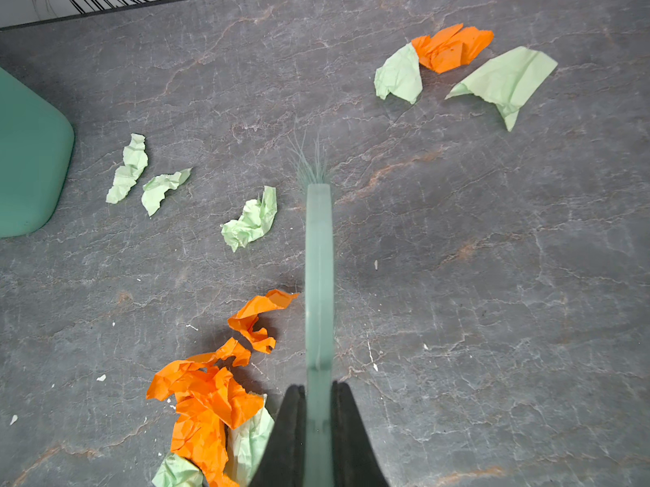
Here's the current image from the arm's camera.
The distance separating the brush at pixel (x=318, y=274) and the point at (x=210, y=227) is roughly 263 mm.
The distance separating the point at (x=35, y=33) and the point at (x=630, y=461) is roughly 936 mm.
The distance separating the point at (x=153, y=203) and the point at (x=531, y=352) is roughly 424 mm.
